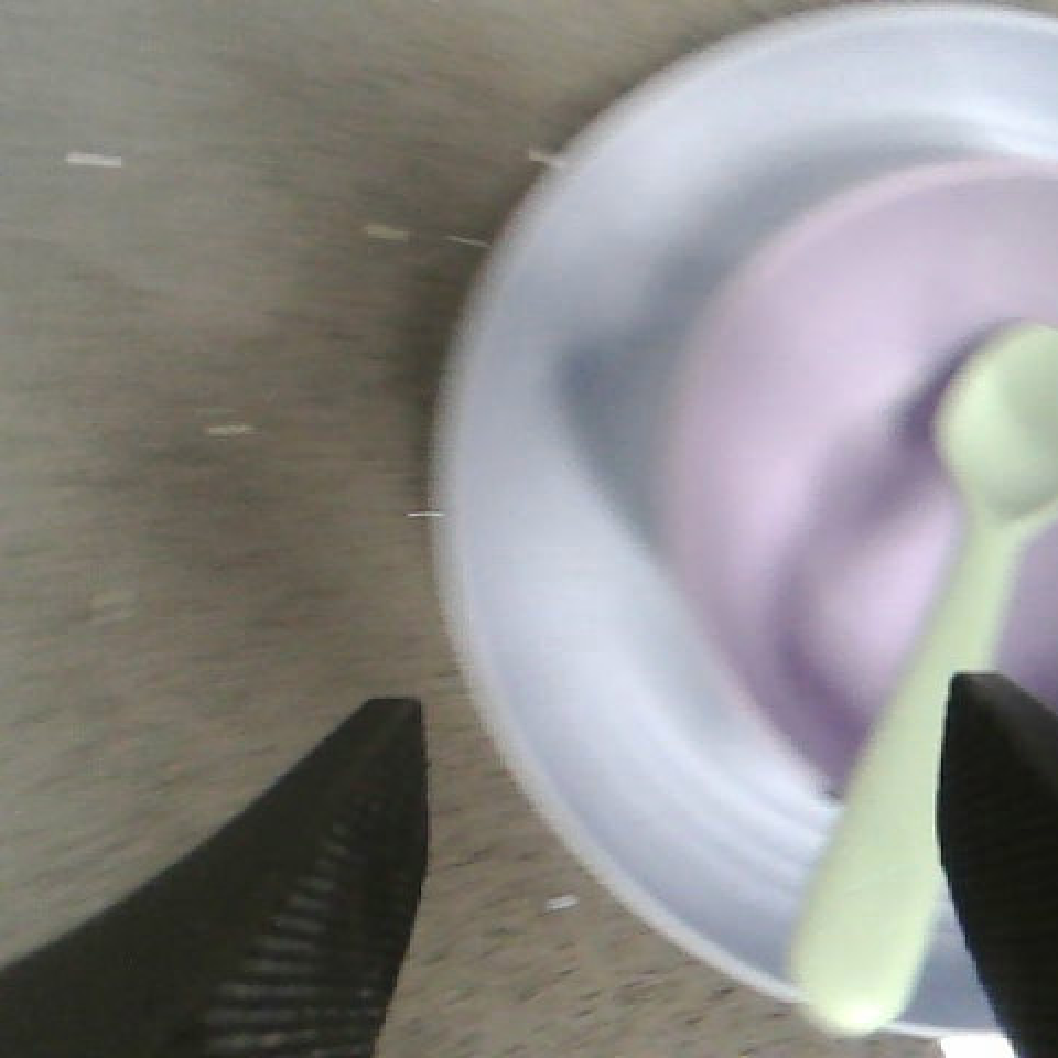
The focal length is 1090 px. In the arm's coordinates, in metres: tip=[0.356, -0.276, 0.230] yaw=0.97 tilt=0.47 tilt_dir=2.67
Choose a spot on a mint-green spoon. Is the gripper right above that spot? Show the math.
Mint-green spoon: at (1015, 424)
Spot straight below the gripper: (707, 661)
Offset right in the picture ≈ 0.071 m
Offset up in the picture ≈ 0.056 m
Picture right, in the arm's axes = (cos(yaw), sin(yaw)) = (cos(0.97), sin(0.97)) = (0.565, 0.825)
Picture up, in the arm's axes = (-sin(yaw), cos(yaw)) = (-0.825, 0.565)
Move = offset right · picture right + offset up · picture up = 0.071 · (0.565, 0.825) + 0.056 · (-0.825, 0.565) = (-0.006, 0.090) m
Goal = tip + move = (0.356, -0.276) + (-0.006, 0.090) = (0.350, -0.186) m
Length of the move = √((-0.006)² + 0.090²) = 0.090 m
Lined up (within 0.02 m)? 0.090 ≥ 0.02, so no
